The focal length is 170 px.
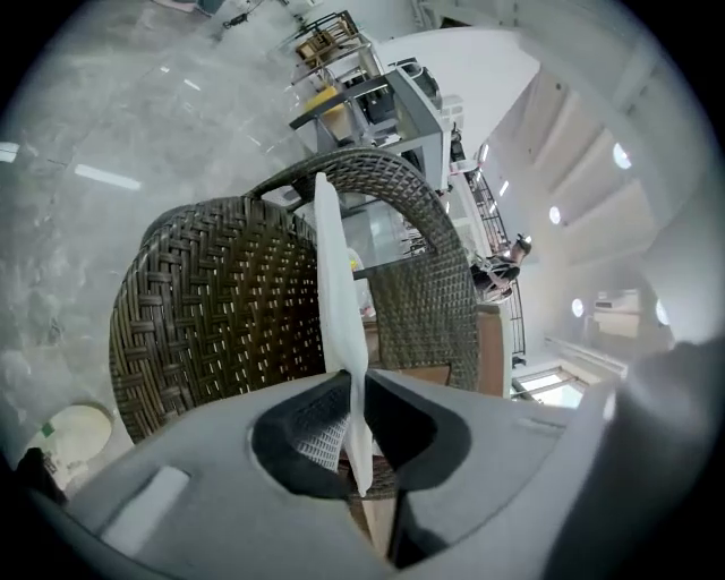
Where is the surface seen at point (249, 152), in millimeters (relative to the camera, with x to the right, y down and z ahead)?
(-509, -629, 580)

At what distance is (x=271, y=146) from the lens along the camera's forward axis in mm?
704

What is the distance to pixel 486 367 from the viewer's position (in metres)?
0.409

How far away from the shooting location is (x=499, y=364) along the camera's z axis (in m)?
0.397

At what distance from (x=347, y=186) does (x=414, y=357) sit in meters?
0.397

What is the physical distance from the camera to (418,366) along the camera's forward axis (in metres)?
0.391

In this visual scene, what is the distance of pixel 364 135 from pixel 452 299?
89.1 cm

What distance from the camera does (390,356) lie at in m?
0.407

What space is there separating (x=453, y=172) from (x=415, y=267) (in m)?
0.774

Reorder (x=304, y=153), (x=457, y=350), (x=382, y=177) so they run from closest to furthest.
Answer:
1. (x=382, y=177)
2. (x=457, y=350)
3. (x=304, y=153)

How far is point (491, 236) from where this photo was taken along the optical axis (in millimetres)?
5324

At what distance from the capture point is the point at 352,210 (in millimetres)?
1045

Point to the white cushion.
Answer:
[334,271]

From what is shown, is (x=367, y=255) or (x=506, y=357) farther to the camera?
(x=367, y=255)

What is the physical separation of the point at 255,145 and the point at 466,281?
105.9 cm

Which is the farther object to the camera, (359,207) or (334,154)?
(359,207)

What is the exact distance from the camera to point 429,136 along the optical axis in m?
0.498

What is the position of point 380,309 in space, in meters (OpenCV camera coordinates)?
(0.049, 0.053, 0.420)
